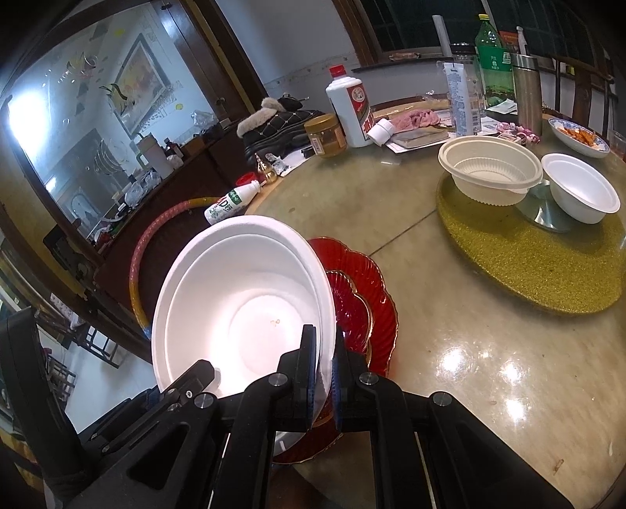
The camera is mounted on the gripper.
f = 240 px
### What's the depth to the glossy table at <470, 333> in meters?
0.189

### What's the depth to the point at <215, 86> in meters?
1.135

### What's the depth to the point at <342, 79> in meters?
0.361

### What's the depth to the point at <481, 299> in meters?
0.204

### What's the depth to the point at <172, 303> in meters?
0.163

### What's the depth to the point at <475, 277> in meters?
0.220

